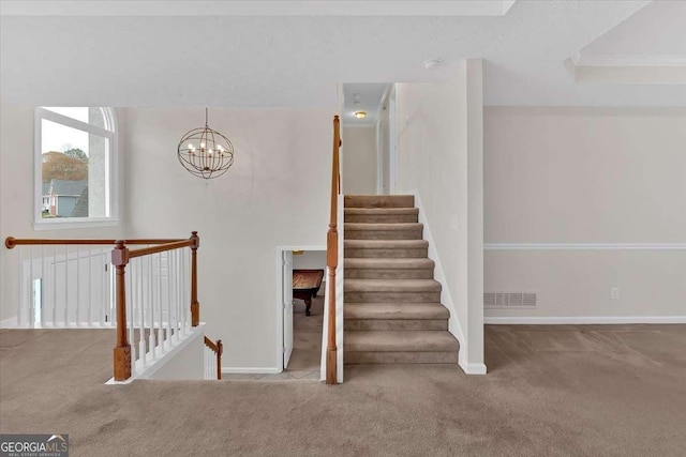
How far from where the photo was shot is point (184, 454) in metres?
1.75

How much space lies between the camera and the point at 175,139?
5.44 m

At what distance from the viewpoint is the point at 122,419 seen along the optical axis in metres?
2.04

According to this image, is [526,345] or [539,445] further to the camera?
[526,345]

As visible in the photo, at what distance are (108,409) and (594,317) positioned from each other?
4.49 m

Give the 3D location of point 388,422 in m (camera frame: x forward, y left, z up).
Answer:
(2.03, -0.26, -1.12)

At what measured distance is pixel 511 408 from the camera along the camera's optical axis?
2184 mm

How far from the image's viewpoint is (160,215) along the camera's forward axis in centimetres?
547

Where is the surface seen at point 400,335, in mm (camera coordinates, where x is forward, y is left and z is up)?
(2986, -485, -906)

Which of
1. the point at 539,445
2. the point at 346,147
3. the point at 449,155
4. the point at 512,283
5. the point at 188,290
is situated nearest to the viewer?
the point at 539,445

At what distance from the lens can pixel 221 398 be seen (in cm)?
224

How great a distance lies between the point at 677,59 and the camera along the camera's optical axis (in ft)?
10.4

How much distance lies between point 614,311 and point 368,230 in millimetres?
2824

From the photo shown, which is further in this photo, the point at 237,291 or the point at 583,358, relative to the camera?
the point at 237,291

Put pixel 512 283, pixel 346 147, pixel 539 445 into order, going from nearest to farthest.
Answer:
1. pixel 539 445
2. pixel 512 283
3. pixel 346 147

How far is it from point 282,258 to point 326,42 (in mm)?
3677

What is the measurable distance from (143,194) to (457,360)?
16.5 ft

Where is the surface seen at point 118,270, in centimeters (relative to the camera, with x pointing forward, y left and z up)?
(246, 157, -29)

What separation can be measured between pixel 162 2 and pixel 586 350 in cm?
412

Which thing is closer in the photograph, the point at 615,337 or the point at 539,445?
the point at 539,445

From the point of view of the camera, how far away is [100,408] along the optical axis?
84.2 inches

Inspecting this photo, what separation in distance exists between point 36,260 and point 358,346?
3.52 meters

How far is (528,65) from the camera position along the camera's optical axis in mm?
2773
